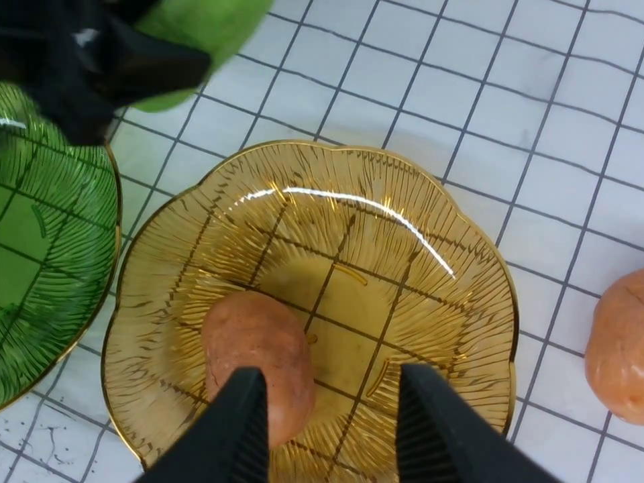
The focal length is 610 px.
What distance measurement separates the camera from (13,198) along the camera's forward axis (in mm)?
440

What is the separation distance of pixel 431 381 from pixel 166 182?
1.188 feet

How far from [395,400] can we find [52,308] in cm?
24.1

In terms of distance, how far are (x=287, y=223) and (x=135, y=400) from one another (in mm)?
150

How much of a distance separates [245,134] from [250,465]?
0.364 m

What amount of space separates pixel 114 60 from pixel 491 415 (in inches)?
10.58

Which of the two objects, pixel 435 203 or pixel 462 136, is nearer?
pixel 435 203

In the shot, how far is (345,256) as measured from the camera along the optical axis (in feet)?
1.342

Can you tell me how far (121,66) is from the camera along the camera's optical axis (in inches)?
9.54

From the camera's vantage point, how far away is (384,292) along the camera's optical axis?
40.1 cm

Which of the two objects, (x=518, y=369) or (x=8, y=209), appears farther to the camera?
(x=8, y=209)

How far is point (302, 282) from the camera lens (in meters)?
0.408

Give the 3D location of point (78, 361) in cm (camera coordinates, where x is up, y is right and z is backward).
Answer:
(-8.1, -16.4, -40.7)

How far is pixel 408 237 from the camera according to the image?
1.319 feet

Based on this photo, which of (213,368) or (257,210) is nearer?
(213,368)

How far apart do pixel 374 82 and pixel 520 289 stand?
17.8 cm

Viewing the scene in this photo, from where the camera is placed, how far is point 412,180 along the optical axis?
0.379 metres

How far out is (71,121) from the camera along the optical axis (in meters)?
0.245

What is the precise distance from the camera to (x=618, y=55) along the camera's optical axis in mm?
433

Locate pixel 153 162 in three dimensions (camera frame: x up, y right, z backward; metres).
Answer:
(0.058, -0.122, -0.442)

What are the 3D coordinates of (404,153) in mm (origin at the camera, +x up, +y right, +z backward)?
(61, 57, -427)
